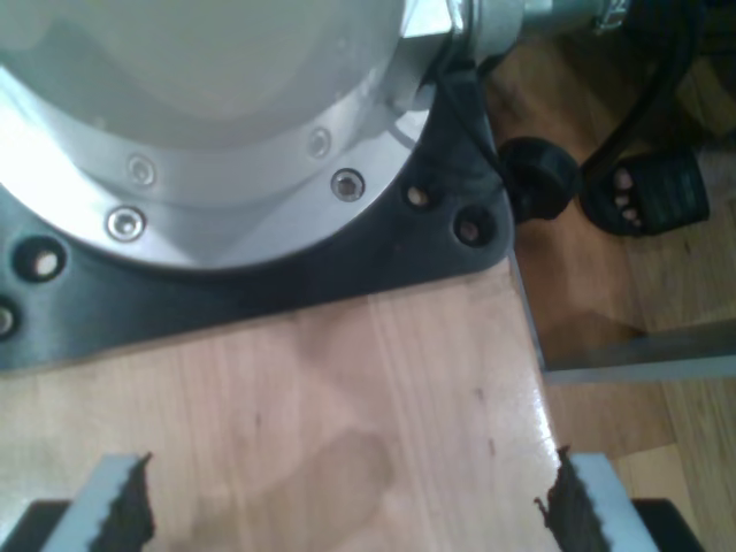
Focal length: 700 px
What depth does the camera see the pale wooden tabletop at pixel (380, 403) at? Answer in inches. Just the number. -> 7.5
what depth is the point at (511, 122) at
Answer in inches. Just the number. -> 46.0
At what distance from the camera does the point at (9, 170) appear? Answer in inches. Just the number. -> 6.5
